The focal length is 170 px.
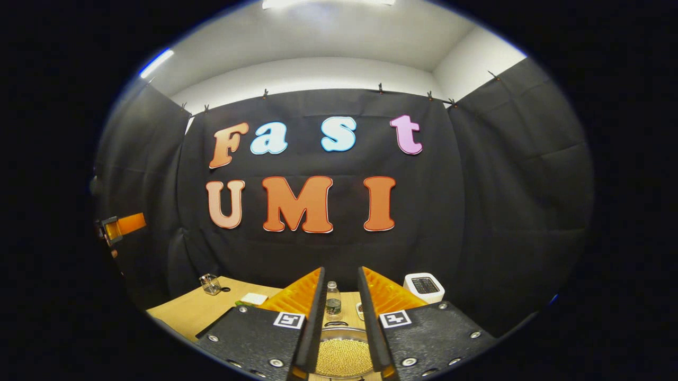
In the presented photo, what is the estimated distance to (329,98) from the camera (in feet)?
2.876

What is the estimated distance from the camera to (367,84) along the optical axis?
108.2 centimetres

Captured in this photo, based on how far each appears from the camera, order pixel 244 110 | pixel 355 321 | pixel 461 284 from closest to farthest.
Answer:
pixel 355 321 < pixel 461 284 < pixel 244 110

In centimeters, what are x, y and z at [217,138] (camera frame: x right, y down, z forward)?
(-68.5, -35.8, 71.7)

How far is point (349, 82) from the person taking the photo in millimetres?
1072

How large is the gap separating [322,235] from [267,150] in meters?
0.562

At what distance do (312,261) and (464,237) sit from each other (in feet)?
2.792

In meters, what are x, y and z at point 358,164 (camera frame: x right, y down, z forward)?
(0.093, -0.168, 0.823)

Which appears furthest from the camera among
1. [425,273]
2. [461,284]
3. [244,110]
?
[244,110]

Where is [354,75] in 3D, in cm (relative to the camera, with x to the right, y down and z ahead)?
(11.7, -113.0, 108.4)

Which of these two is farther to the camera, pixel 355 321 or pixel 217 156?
pixel 217 156

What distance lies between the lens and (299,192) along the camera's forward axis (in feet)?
2.611

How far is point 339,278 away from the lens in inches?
29.96

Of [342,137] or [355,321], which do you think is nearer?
[355,321]

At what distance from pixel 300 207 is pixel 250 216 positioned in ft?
0.876

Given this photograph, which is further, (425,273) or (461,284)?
(461,284)

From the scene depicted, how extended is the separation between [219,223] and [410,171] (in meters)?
1.055

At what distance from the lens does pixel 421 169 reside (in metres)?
0.838

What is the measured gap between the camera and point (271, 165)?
793 mm

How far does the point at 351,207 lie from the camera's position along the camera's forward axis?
802 millimetres

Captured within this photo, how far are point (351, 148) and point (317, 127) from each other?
0.236 meters

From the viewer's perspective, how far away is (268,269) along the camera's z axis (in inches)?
29.70

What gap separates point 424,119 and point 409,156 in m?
0.358
